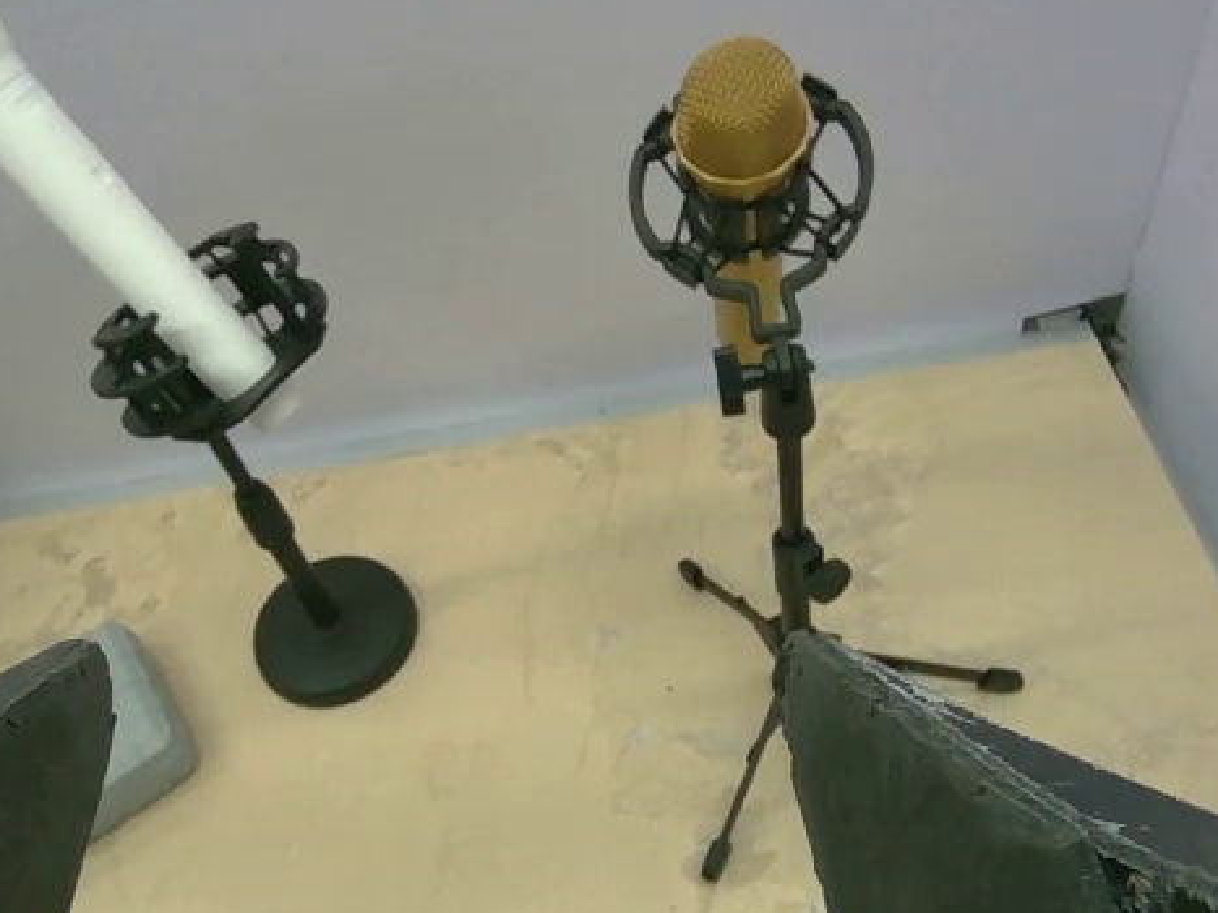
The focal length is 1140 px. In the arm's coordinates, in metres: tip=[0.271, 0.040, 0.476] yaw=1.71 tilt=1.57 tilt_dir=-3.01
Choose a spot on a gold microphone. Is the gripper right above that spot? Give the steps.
Gold microphone: at (739, 105)
Going straight down, the gripper lands: below the picture
Offset right in the picture ≈ 0.086 m
Offset up in the picture ≈ 0.289 m
Picture right, in the arm's axes = (cos(yaw), sin(yaw)) = (cos(1.71), sin(1.71)) = (-0.139, 0.990)
Picture up, in the arm's axes = (-sin(yaw), cos(yaw)) = (-0.990, -0.139)
Move = offset right × picture right + offset up × picture up = 0.086 × (-0.139, 0.990) + 0.289 × (-0.990, -0.139) = (-0.298, 0.045) m
New position = tip + move = (0.271, 0.040) + (-0.298, 0.045) = (-0.027, 0.085) m
Distance to move = √((-0.298)² + 0.045²) = 0.301 m
Lined up (within 0.02 m)? 0.301 ≥ 0.02, so no
